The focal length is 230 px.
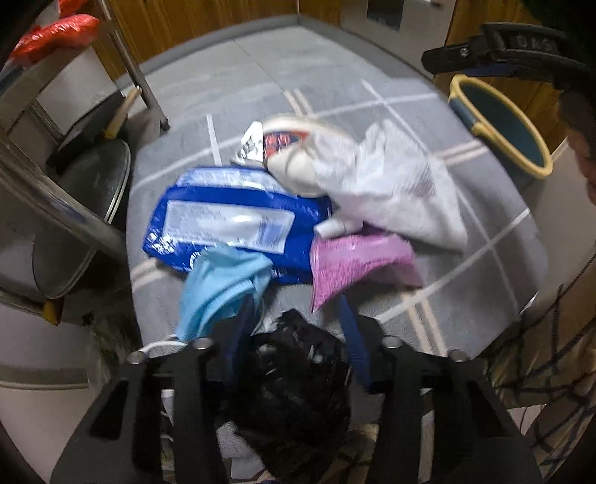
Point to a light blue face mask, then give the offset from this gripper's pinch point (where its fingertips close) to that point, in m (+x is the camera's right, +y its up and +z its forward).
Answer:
(220,290), offset (-0.052, 0.002, 0.021)

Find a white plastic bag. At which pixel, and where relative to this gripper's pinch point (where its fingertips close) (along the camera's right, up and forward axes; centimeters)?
(387,179), offset (7.6, 8.8, 4.3)

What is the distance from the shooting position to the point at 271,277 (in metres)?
0.183

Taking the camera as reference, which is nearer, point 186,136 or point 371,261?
point 371,261

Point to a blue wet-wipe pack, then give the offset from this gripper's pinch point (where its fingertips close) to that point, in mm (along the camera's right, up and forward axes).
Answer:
(230,220), offset (-55, 55, 59)

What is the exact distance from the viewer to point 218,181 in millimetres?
189

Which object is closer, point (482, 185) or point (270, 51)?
point (482, 185)

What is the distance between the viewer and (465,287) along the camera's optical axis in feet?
0.576

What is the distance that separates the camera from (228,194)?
0.188m

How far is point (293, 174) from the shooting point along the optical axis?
0.185 m

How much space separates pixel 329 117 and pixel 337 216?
0.164 meters

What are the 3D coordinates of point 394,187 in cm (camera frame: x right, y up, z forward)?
(8.1, 4.6, 17.1)

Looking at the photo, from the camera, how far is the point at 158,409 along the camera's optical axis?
5.4cm

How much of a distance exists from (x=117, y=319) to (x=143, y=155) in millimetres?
269

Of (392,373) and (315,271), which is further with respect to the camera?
(315,271)

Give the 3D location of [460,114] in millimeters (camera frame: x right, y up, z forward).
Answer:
(262, 205, 248)

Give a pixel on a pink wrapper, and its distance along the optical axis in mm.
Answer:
(358, 264), 136 mm

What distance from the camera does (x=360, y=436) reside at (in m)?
0.137

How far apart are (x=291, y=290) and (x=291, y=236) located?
45 mm

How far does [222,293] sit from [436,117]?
0.368 metres

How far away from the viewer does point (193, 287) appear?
0.511 ft

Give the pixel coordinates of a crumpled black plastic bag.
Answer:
(294, 384)

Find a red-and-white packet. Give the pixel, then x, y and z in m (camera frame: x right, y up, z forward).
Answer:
[283,142], at (-0.011, 0.094, 0.196)
